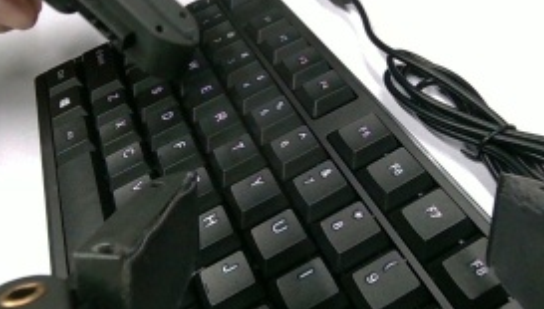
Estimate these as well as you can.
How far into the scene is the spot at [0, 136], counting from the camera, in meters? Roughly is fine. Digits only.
0.23
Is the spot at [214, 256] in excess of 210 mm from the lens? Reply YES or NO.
NO.
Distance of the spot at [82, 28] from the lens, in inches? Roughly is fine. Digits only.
11
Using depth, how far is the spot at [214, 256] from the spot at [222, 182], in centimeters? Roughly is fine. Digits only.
3
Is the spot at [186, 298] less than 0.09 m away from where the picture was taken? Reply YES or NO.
NO.
